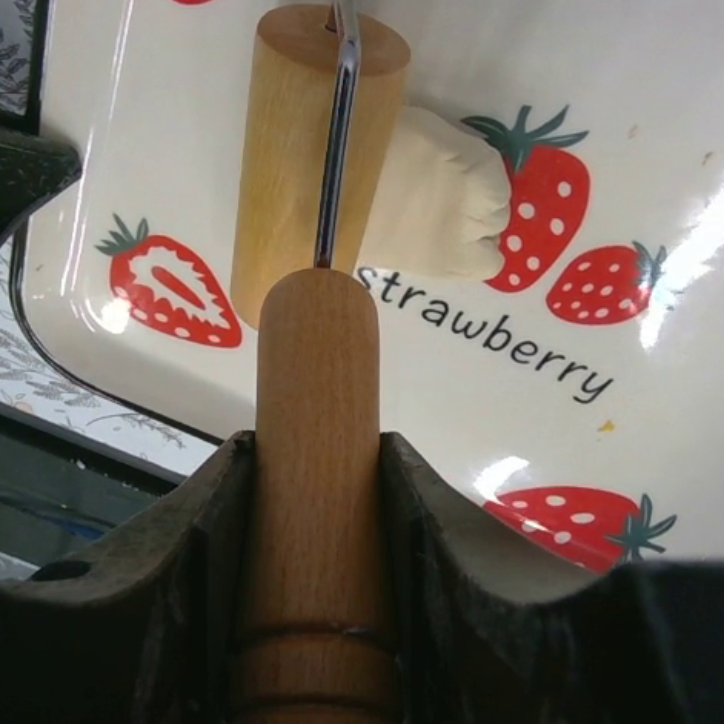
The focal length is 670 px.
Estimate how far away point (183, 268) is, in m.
0.260
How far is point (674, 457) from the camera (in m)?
0.269
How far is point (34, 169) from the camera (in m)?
0.212
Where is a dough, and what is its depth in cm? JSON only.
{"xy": [437, 217], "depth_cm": 21.8}
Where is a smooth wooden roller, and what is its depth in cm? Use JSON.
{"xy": [292, 69], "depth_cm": 15.6}
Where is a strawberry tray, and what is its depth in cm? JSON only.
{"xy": [681, 394], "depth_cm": 24.9}
